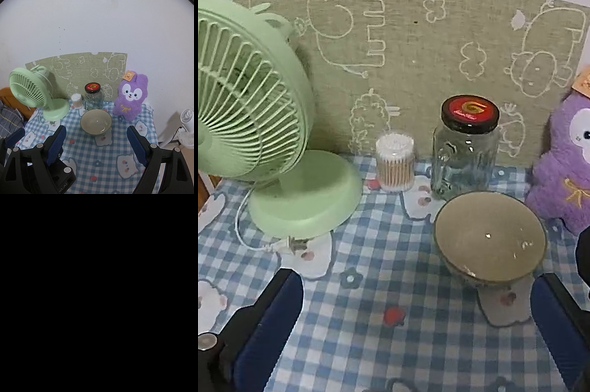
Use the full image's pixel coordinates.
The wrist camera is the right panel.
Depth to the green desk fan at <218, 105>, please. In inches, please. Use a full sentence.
The camera is separated from the green desk fan at <218, 105> by 9.4 in.
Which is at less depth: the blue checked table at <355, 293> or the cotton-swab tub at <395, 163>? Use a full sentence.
Depth-wise, of the blue checked table at <355, 293> and the cotton-swab tub at <395, 163>, the nearer is the blue checked table.
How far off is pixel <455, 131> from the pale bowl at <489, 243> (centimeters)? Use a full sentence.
The 3D distance between the pale bowl at <489, 243> and pixel <455, 131> comes to 14.0 cm.
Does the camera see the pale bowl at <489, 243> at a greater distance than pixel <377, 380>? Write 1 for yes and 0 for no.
1
